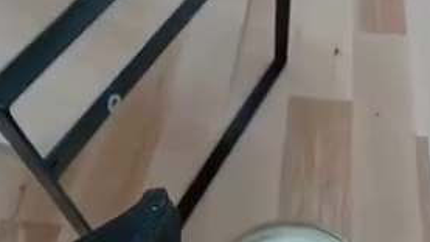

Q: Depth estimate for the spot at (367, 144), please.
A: 33.8 cm
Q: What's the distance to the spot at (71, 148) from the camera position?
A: 18.5 cm
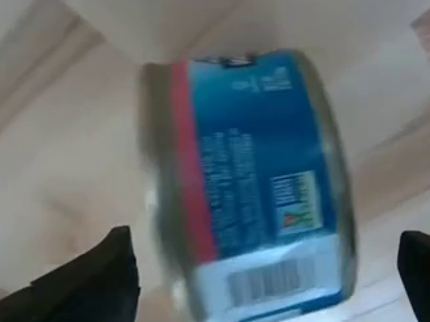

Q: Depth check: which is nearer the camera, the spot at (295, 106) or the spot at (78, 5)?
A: the spot at (295, 106)
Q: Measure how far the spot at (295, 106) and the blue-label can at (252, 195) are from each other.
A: 2.3 cm
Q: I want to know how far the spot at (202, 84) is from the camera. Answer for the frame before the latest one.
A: 38.5 cm
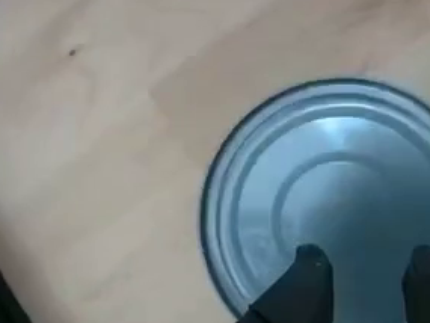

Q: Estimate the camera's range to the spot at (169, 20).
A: 19.7 cm
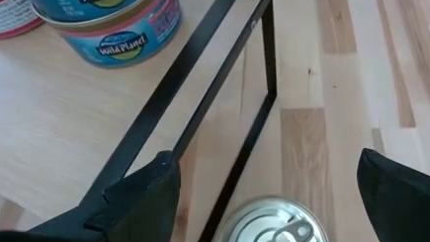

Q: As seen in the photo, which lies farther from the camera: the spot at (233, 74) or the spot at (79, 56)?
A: the spot at (233, 74)
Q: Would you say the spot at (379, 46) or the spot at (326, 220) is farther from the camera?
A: the spot at (379, 46)
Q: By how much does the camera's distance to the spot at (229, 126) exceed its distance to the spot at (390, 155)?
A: 5.1 cm
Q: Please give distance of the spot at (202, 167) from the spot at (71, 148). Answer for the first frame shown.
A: 16.2 cm
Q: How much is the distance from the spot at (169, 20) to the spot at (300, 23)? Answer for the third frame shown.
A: 5.1 cm
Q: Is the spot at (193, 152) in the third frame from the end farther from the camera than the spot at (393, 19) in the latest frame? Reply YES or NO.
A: NO
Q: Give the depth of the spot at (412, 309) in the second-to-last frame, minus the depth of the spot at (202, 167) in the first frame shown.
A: -25.1 cm
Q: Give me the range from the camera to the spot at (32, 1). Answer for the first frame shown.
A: 22.3 cm
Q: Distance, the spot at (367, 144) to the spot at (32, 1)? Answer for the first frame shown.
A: 22.6 cm
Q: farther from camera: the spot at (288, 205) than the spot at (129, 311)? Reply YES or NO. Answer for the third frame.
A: NO
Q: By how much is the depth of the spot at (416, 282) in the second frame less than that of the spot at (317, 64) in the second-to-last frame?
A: 8.0 cm
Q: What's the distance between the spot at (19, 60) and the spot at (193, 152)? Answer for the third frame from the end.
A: 8.1 cm
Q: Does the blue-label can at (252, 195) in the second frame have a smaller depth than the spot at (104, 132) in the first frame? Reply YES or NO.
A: YES
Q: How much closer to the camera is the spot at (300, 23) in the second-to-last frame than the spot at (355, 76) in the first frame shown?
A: 19.5 cm
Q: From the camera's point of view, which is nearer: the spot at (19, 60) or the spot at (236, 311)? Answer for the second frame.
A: the spot at (236, 311)
